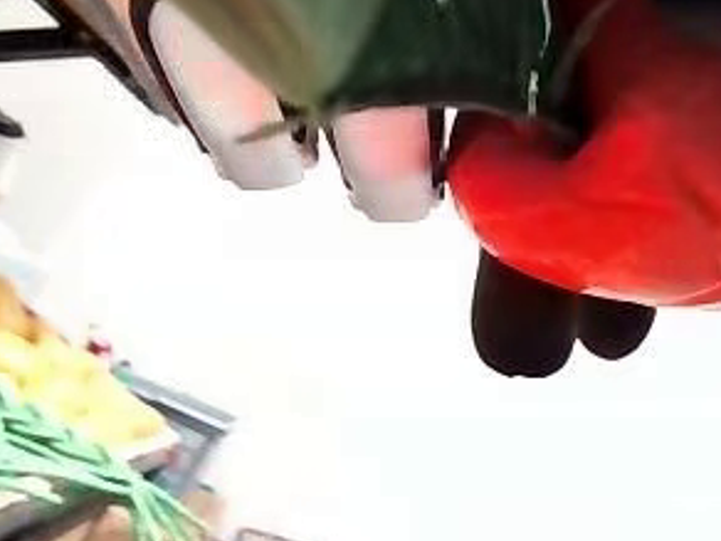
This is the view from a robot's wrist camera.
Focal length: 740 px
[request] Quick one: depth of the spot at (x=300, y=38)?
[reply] The range from the camera to the spot at (x=300, y=38) is 6.9 centimeters.
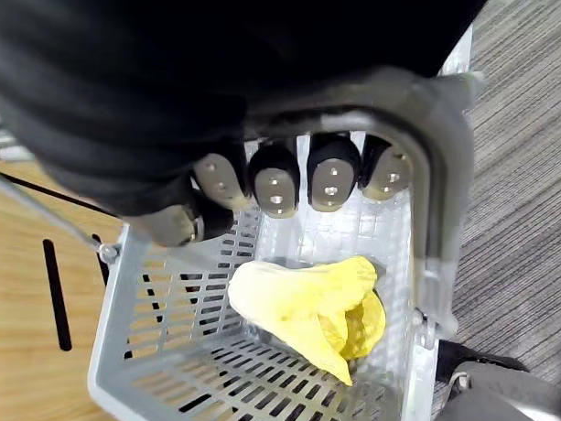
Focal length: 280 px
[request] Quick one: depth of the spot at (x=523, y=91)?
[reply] The range from the camera to the spot at (x=523, y=91) is 60.4 centimeters.
